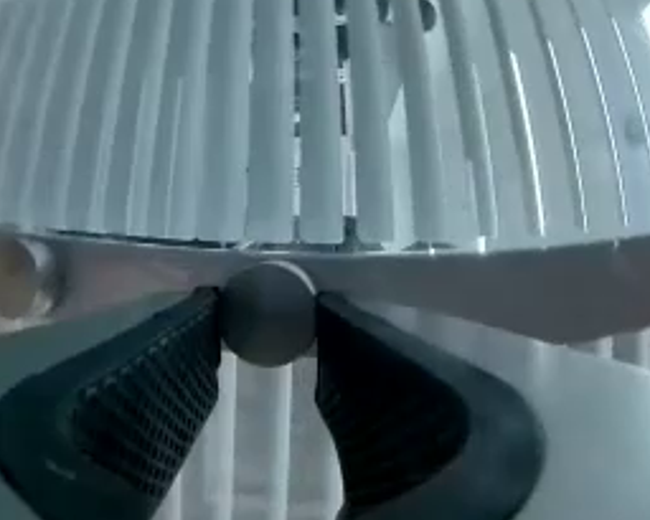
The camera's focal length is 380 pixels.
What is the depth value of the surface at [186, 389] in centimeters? 9.9
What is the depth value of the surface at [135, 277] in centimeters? 13.2
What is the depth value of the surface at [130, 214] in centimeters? 14.2
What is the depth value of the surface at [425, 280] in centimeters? 13.0
